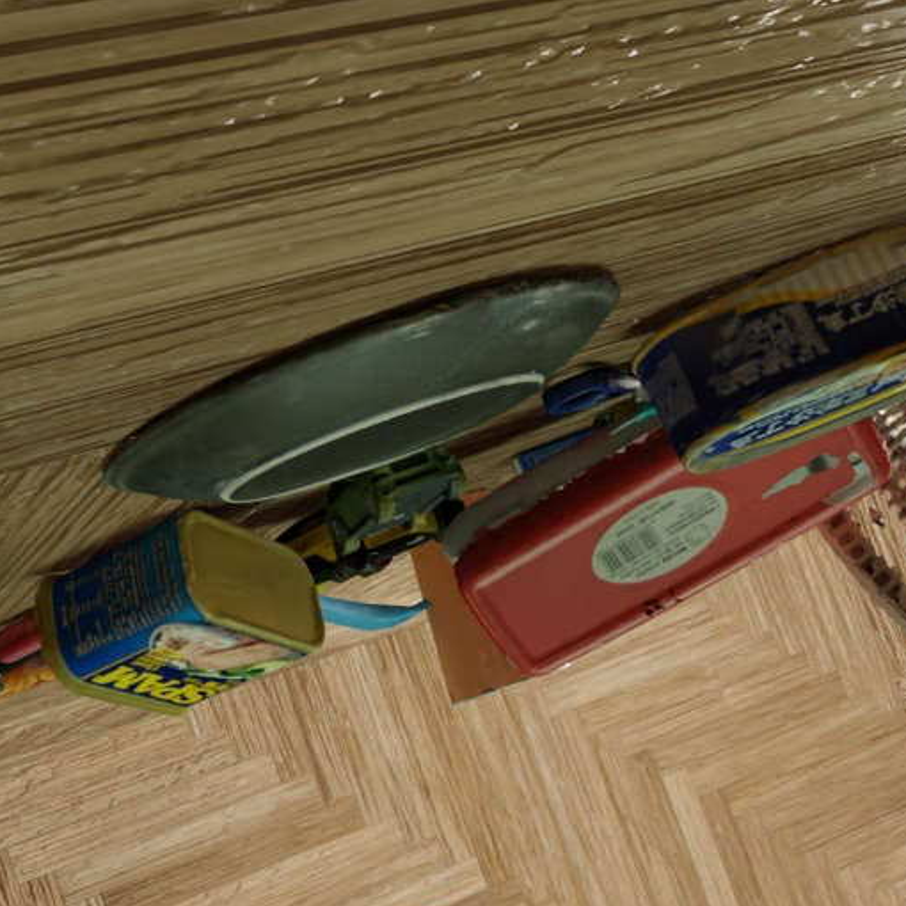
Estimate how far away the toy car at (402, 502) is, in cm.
70.3
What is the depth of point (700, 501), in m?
0.801
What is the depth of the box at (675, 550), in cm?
78.0
